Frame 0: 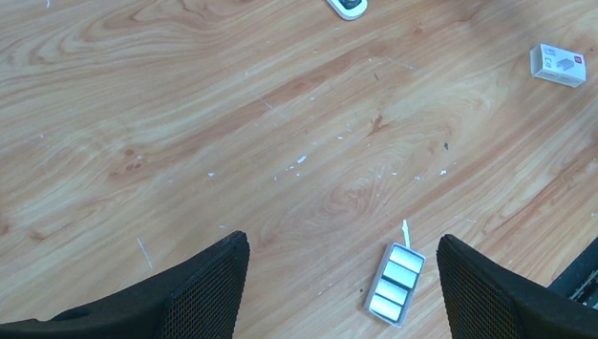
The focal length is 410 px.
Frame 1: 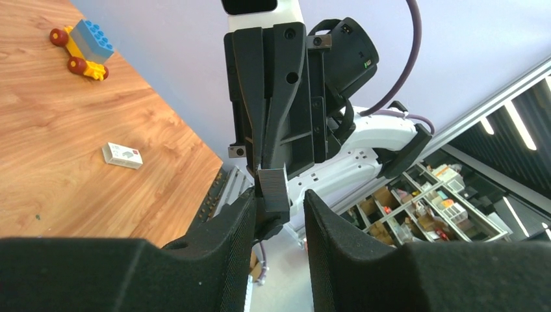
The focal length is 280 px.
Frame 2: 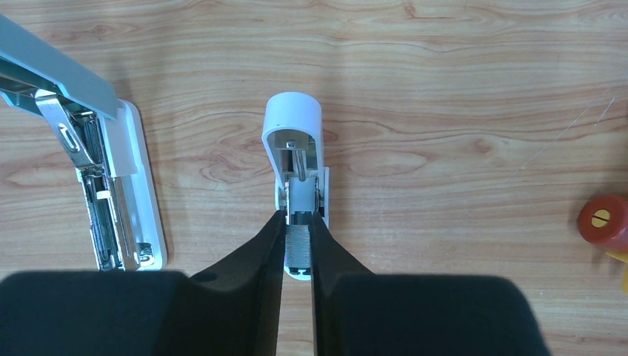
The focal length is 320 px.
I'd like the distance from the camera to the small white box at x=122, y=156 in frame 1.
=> 431 millimeters, roughly.
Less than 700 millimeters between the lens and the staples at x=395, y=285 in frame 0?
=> yep
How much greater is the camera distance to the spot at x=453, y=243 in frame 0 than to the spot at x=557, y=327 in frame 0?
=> About 67 millimeters.
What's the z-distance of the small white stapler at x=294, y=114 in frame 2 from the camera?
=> Close to 114 millimeters.
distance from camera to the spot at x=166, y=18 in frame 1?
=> Its depth is about 690 millimeters.
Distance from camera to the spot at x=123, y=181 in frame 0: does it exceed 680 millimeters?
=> nope
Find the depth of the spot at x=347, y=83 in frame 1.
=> Depth: 280 millimeters.
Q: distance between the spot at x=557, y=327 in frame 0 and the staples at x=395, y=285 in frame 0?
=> ~256 millimeters
